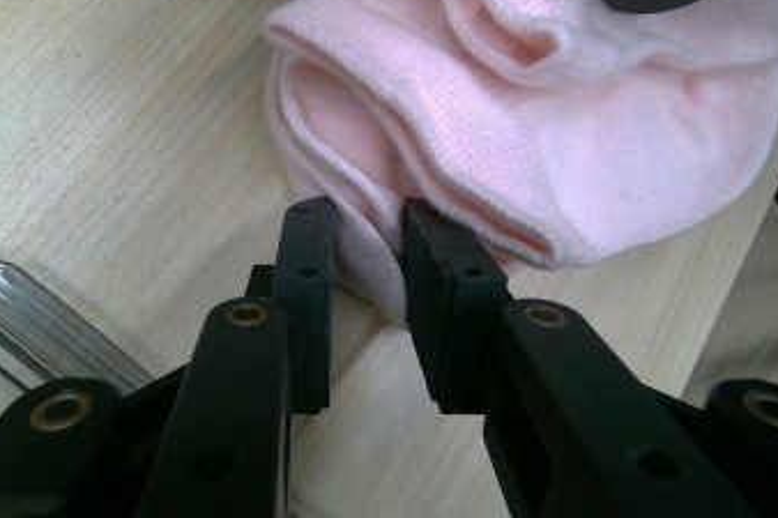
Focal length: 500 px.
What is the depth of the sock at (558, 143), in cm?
9.1
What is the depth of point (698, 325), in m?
0.133
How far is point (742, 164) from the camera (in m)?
0.088
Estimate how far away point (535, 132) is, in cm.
8.4
